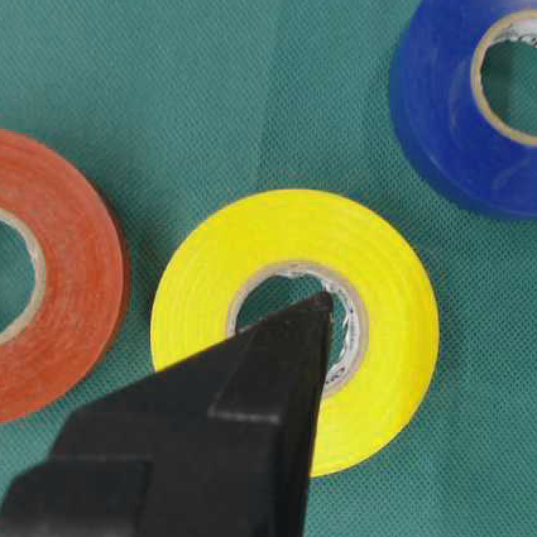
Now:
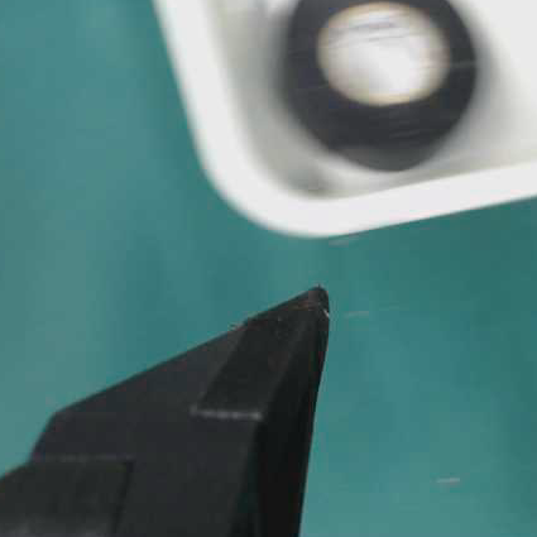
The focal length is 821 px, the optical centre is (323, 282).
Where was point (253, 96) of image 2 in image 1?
out of view
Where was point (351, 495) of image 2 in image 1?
out of view
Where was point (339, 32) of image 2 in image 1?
out of view
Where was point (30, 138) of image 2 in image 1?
[510, 526]
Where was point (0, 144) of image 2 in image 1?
[477, 525]
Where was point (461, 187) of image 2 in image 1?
out of view
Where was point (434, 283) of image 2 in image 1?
out of view
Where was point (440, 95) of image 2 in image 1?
out of view
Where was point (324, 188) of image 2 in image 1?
out of view
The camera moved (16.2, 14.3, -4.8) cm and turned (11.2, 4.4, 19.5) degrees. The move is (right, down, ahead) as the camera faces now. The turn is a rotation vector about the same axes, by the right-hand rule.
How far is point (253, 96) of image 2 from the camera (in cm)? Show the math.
Same point in image 1: out of view, so can't triangulate
Depth by eye ≈ 28.5 cm
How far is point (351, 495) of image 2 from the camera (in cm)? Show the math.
Same point in image 1: out of view, so can't triangulate
Depth by eye ≈ 25.6 cm
